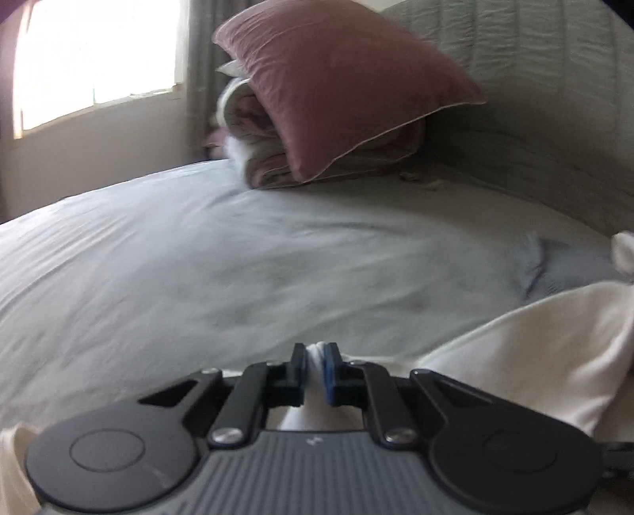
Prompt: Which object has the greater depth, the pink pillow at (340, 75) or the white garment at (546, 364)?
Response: the pink pillow

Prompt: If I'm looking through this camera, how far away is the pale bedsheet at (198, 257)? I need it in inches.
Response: 12.2 in

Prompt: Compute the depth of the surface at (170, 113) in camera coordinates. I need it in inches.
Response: 62.4 in

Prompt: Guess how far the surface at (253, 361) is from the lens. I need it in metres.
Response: 0.182 m

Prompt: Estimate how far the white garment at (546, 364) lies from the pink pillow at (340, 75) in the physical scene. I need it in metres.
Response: 0.481 m

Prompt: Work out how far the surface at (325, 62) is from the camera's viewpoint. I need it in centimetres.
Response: 40.1 cm

